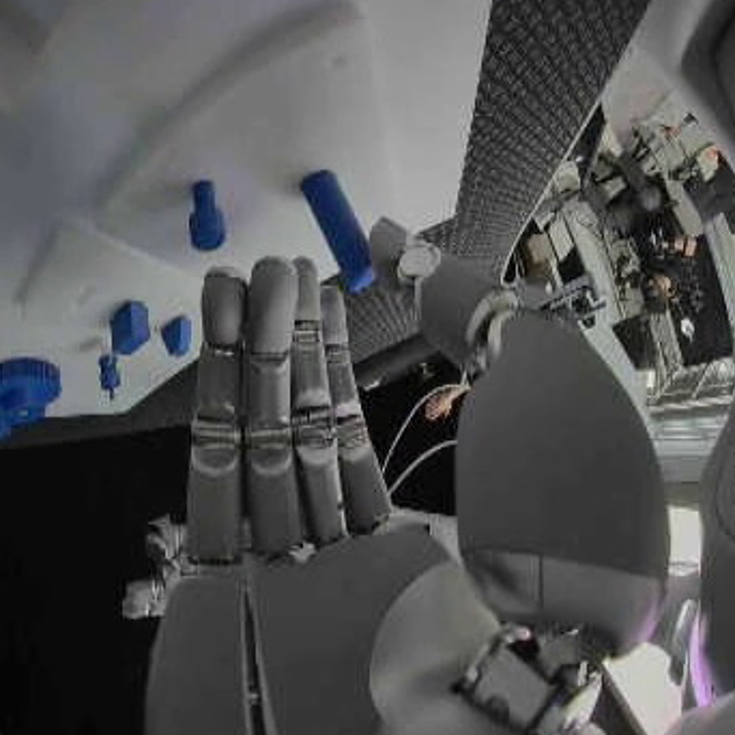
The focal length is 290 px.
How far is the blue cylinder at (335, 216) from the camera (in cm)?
11.2
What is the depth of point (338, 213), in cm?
10.8
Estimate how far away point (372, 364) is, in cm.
133.6
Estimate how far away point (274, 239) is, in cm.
14.0
